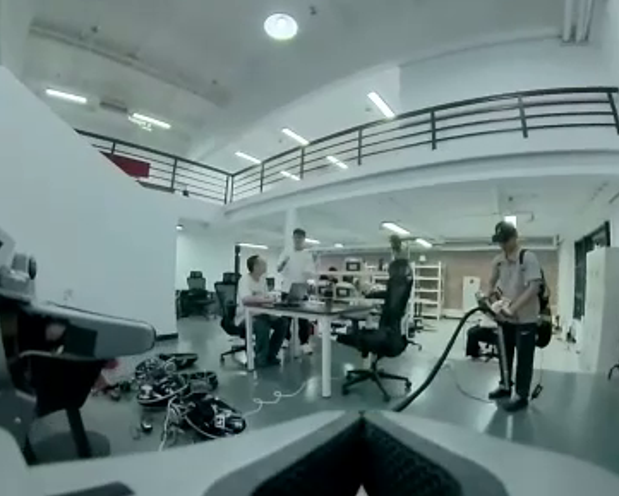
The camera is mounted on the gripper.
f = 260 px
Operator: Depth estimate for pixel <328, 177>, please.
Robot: 448.7cm
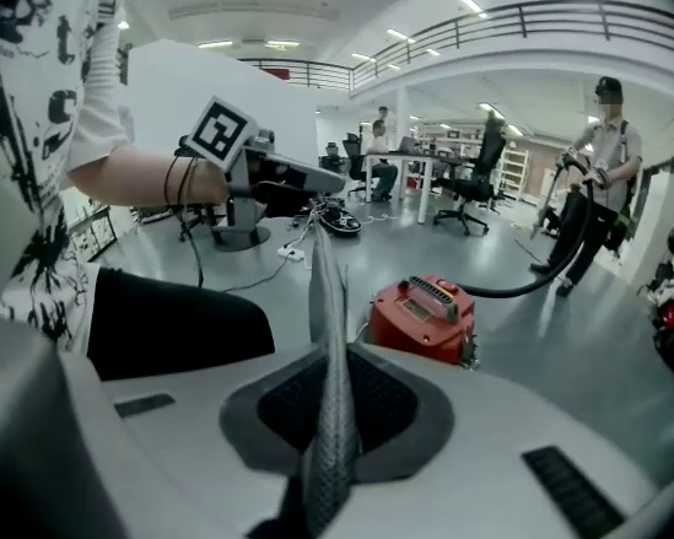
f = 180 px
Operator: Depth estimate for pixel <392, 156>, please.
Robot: 198.2cm
